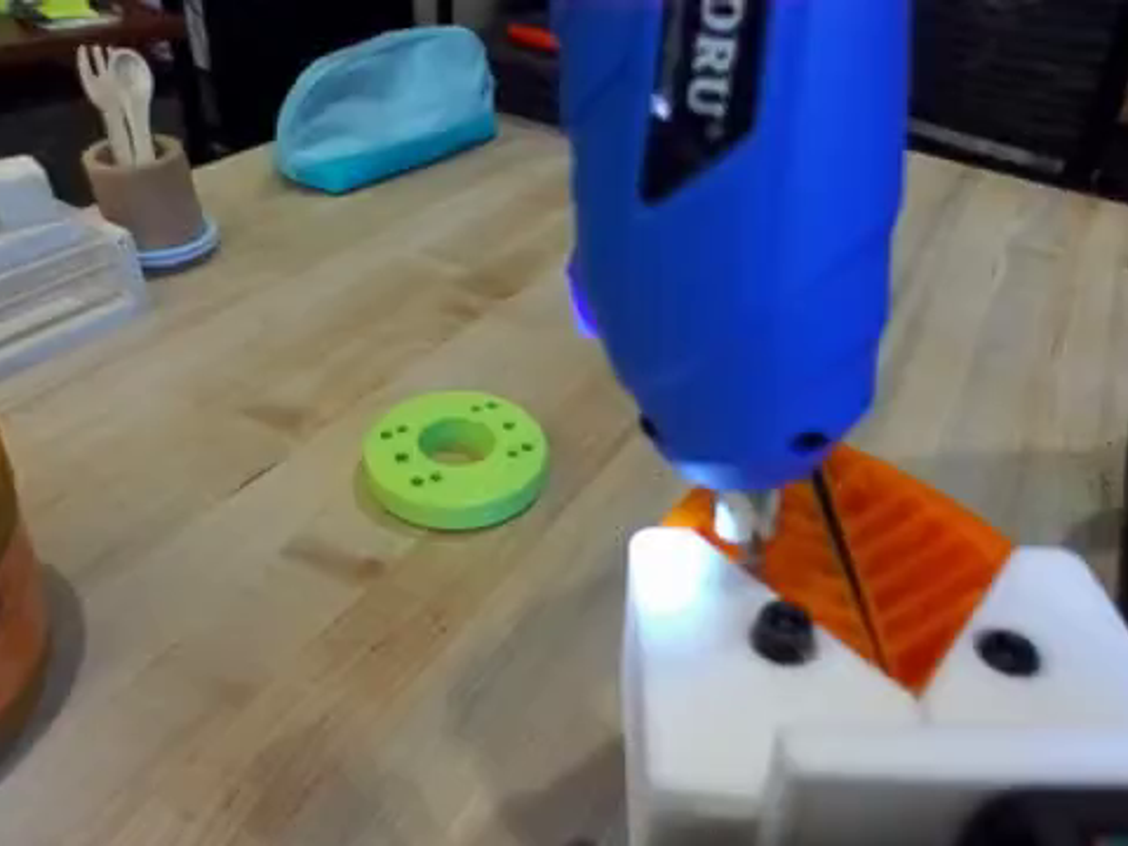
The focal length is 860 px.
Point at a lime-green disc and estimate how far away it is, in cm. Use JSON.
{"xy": [452, 447], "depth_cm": 43.4}
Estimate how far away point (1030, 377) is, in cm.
55.0
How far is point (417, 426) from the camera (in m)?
0.422
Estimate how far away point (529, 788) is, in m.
0.300
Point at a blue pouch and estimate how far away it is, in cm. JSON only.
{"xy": [391, 102], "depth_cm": 69.5}
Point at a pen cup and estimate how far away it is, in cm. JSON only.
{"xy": [144, 191], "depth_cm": 52.6}
